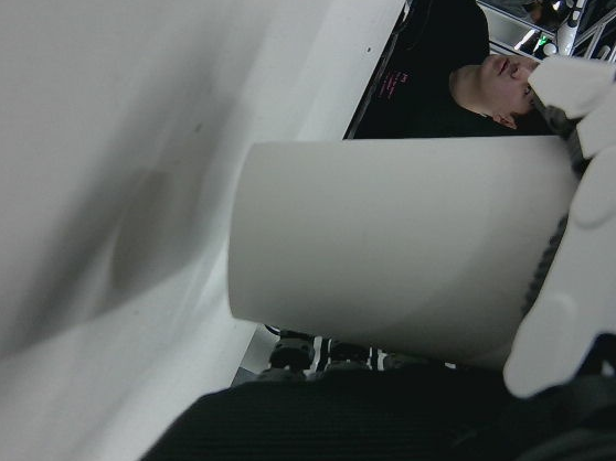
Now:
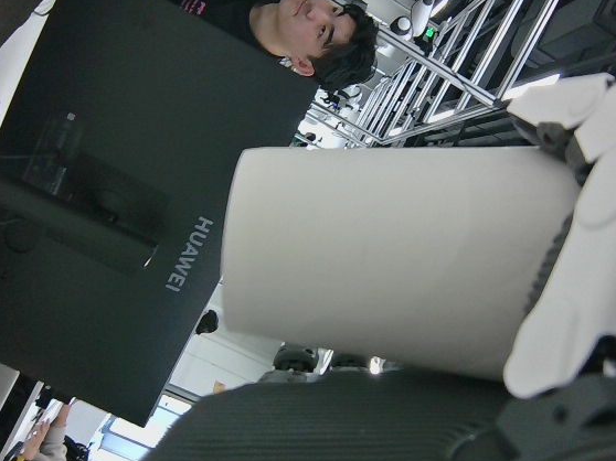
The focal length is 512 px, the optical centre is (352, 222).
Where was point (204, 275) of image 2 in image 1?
hidden
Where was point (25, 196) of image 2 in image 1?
hidden
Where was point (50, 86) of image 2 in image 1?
hidden
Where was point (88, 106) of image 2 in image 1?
hidden
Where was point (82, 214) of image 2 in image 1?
hidden
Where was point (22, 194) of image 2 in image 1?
hidden
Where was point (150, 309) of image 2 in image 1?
hidden
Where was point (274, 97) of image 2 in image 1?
hidden
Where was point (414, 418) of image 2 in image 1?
on the gripper
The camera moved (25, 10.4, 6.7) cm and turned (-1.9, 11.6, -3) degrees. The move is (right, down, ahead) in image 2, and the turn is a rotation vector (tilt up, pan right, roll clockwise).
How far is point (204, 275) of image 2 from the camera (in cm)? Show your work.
Match in image 1: hidden, so can't triangulate
Estimated depth ≈ 66.2 cm
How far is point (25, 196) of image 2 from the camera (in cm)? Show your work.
Match in image 1: hidden, so can't triangulate
Estimated depth ≈ 54.7 cm
